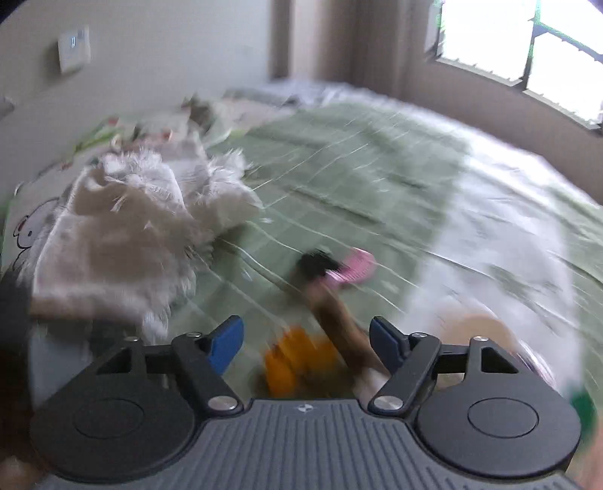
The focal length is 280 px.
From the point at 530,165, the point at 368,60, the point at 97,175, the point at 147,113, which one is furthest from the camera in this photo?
the point at 368,60

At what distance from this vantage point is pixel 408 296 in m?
0.327

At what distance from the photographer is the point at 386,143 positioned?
0.668 m

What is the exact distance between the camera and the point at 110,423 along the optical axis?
0.041 meters

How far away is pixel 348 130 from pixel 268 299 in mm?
579

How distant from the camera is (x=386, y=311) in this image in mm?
309

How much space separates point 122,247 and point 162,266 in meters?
0.060

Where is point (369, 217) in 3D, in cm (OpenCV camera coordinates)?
(10.0, -6.0, 43.0)

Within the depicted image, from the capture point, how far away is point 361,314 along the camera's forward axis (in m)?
0.305

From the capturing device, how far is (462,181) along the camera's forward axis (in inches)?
22.12

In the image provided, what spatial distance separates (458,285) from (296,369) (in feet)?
0.812

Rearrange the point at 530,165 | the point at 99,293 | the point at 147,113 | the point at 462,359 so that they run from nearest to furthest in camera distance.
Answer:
1. the point at 462,359
2. the point at 99,293
3. the point at 530,165
4. the point at 147,113

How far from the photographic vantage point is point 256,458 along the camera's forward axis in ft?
0.134

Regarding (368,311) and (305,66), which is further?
(305,66)

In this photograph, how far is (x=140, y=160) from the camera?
1.135 feet

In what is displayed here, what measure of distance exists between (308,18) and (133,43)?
3.377 ft

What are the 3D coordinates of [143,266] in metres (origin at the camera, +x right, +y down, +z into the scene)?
(-0.189, 0.012, 0.290)

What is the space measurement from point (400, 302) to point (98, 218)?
16.12 inches

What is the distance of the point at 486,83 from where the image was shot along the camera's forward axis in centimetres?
130.7

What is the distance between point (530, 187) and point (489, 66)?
1.358m

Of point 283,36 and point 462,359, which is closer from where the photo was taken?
point 462,359

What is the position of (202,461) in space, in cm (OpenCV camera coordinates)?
(-1.9, 3.7, 3.8)

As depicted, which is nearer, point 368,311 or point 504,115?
point 368,311
